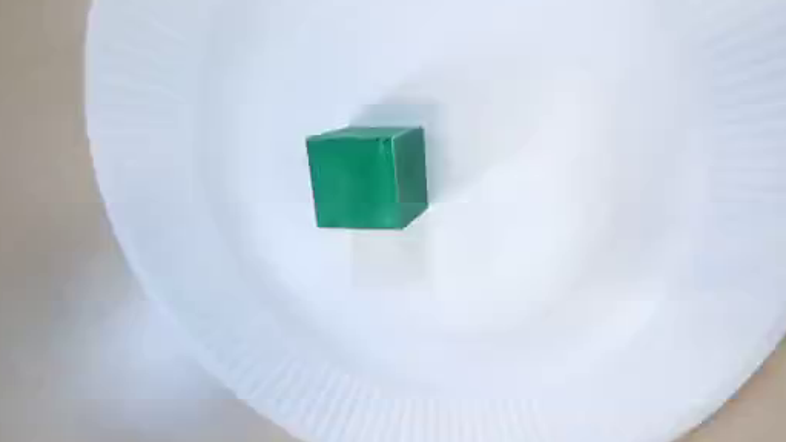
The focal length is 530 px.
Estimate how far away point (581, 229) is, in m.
0.138
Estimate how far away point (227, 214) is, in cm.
15.5
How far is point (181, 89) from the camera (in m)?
0.144
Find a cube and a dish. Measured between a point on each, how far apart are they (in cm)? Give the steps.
Cube: pixel (369, 177), depth ≈ 12.2 cm
Dish: pixel (743, 344), depth ≈ 13.1 cm
Gap across the image ≈ 9.9 cm
Depth gap = 13.1 - 12.2 = 0.9 cm
Distance = √(gap across the image² + depth gap²) = √(9.9² + 0.9²) = 9.9 cm
